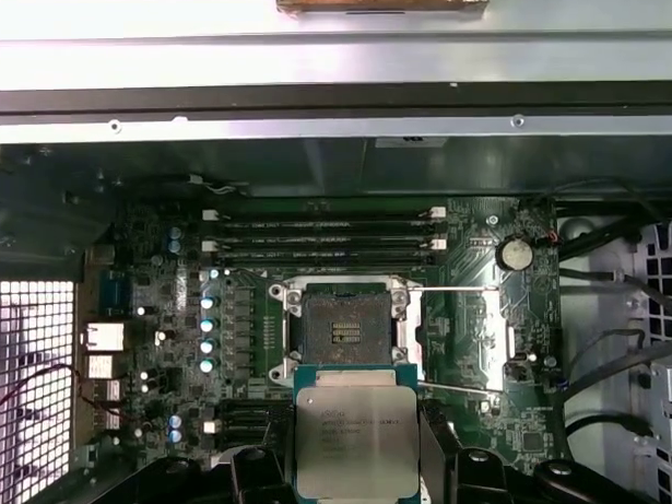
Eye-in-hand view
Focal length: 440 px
(1) Please tell me the depth of the spot at (210, 67) as seen from the camera.
A. 171 millimeters
B. 592 millimeters
C. 318 millimeters
Solution: C. 318 millimeters
(2) How far back from the lens is the cpu cover at (470, 335)?
A. 901 millimeters
B. 290 millimeters
C. 165 millimeters
D. 511 millimeters
Solution: B. 290 millimeters
(3) Let me know the depth of the motherboard at (148, 313).
A. 286 millimeters
B. 134 millimeters
Solution: A. 286 millimeters
(4) Does the spot at (639, 485) or the spot at (653, 403) sit farther from the camera?
A. the spot at (639, 485)
B. the spot at (653, 403)
Solution: A. the spot at (639, 485)
